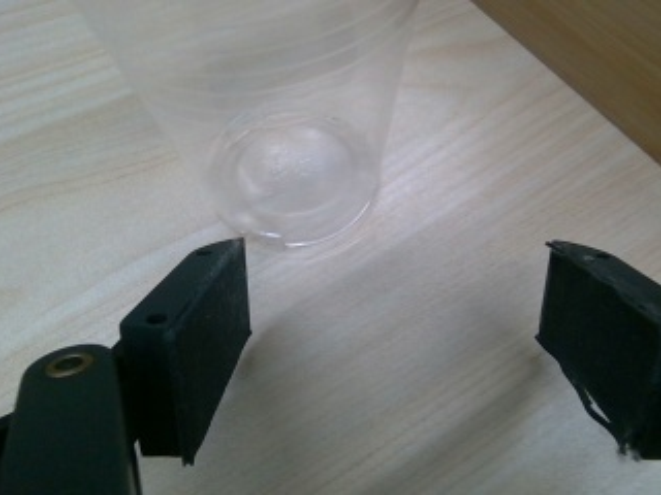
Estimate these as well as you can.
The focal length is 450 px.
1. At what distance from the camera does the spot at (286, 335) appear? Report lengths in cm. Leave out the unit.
10.9
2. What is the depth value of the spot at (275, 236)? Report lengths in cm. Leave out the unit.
11.8
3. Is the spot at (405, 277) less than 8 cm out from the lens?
No
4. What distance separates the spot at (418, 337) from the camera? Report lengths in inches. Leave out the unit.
4.2
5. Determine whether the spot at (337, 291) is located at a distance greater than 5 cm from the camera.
Yes
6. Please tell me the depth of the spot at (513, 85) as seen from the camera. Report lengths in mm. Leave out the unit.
144
